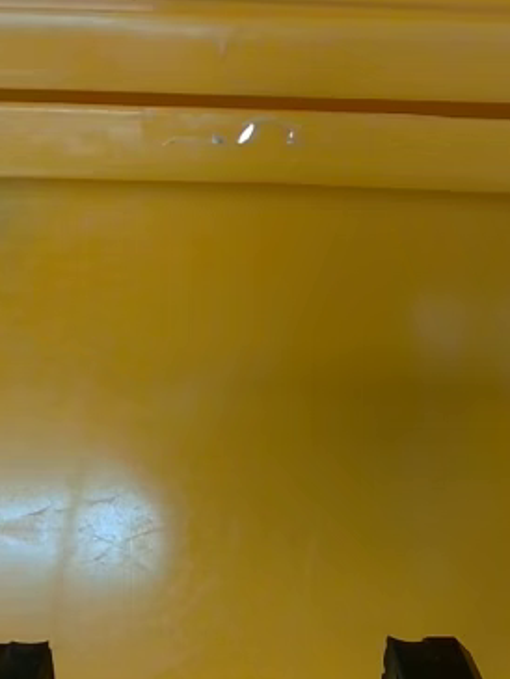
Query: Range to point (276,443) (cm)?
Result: 25.1 centimeters
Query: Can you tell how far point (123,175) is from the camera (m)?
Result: 0.150 meters
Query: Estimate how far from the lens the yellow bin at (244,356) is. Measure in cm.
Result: 23.7 centimeters
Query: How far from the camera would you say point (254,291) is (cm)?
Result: 22.8 centimeters
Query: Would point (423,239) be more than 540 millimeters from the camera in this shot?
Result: nope
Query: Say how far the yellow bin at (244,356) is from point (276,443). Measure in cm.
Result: 3.5 centimeters
